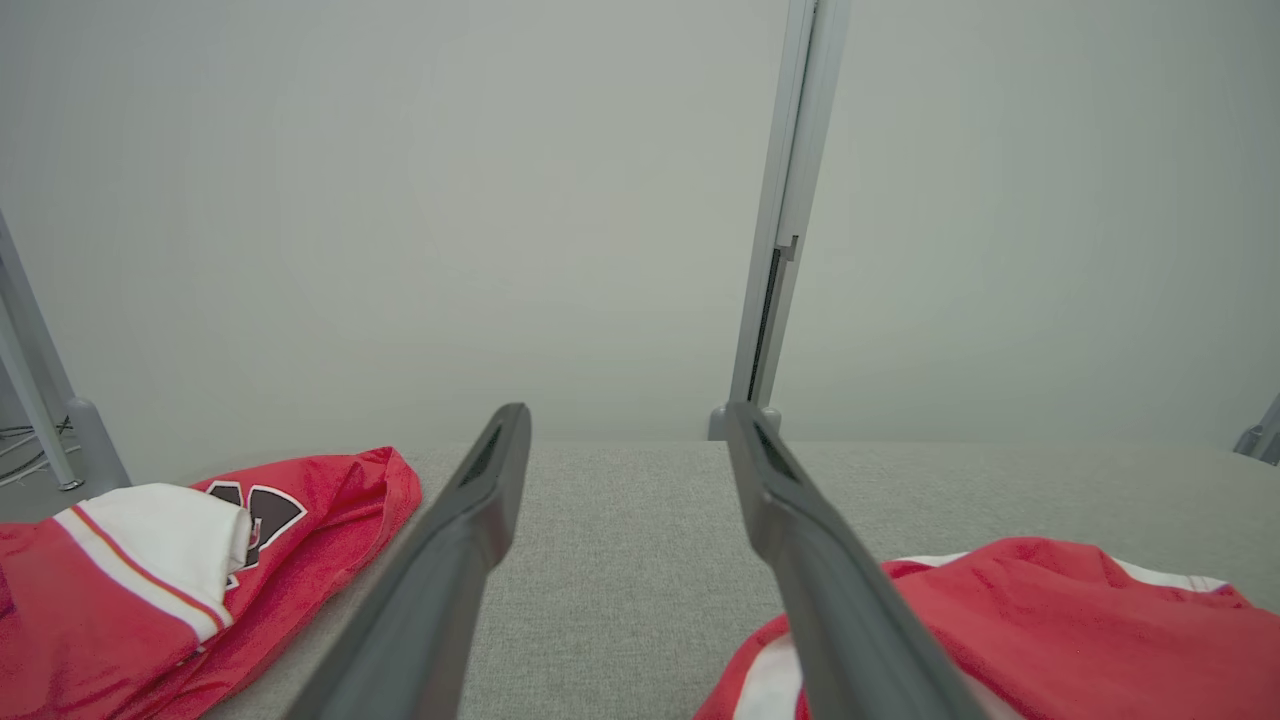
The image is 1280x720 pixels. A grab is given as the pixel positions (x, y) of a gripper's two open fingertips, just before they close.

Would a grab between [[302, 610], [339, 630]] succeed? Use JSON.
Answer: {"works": true}

